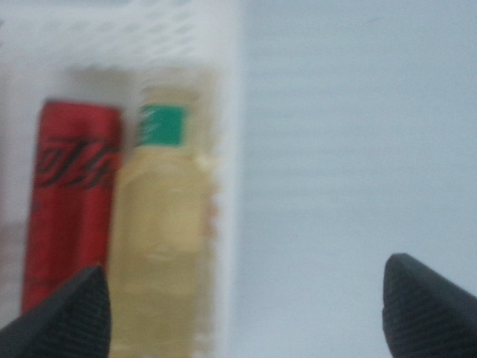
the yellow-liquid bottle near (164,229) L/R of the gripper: left
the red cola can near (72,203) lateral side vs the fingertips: left
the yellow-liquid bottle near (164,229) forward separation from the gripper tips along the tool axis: 16.9 cm
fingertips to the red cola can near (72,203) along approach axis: 16.5 cm
